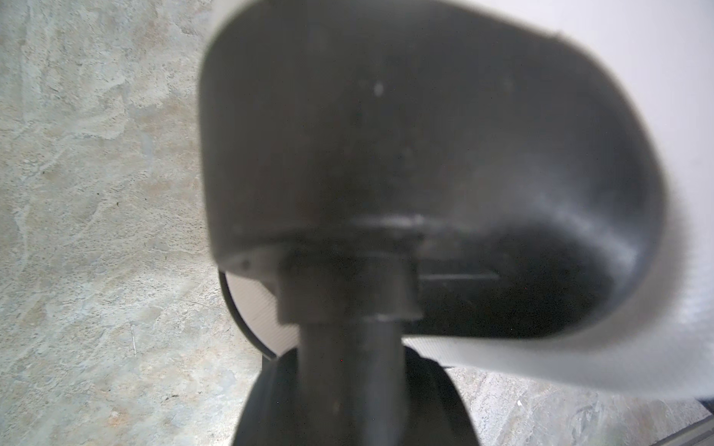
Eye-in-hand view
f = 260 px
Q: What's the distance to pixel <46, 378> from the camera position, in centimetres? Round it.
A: It's about 17 cm away.
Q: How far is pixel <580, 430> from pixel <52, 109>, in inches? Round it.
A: Somewhere around 26 in.
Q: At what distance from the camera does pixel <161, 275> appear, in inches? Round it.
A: Roughly 8 in from the viewpoint.
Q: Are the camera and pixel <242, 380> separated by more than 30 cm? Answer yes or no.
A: No
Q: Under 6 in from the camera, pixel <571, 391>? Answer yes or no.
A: No
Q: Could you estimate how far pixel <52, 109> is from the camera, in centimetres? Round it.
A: Around 21 cm.
